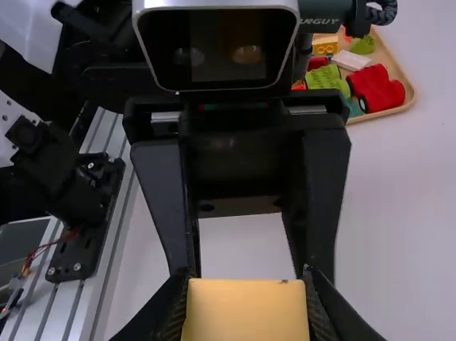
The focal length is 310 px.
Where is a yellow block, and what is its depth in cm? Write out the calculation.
Position in the image: (236, 317)
Edge pixels: (186, 316), (307, 316)
Apparent size = 307 - 186 = 121 px
True size ~ 3.1 cm
Distance = focal length * true size / apparent size = 310 * 3.1 / 121 = 7.9 cm
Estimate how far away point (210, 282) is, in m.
0.08
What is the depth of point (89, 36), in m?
0.19
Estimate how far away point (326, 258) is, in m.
0.11
